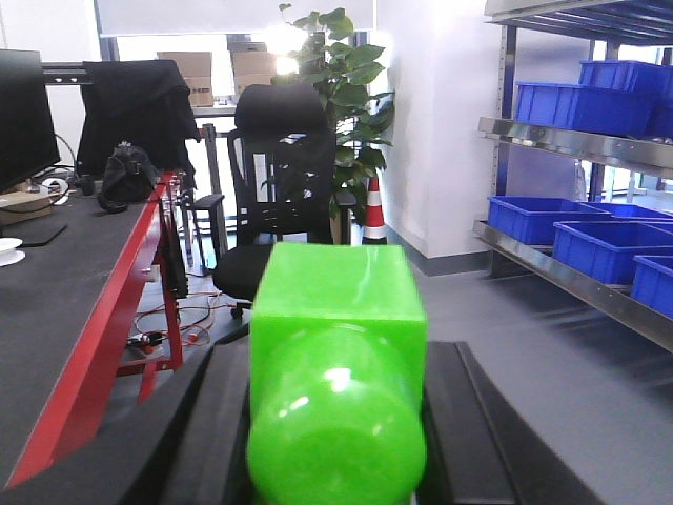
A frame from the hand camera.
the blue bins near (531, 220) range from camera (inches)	89.2
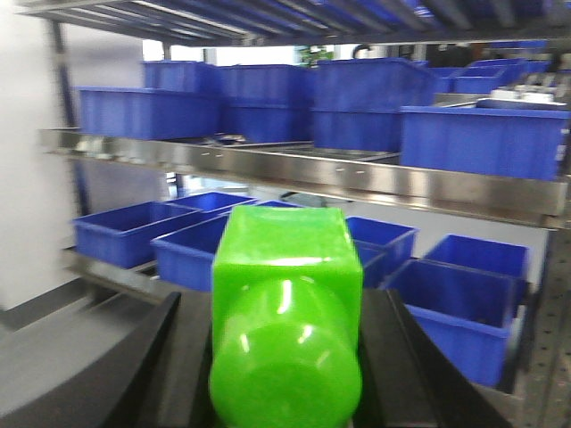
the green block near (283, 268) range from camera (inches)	3.7
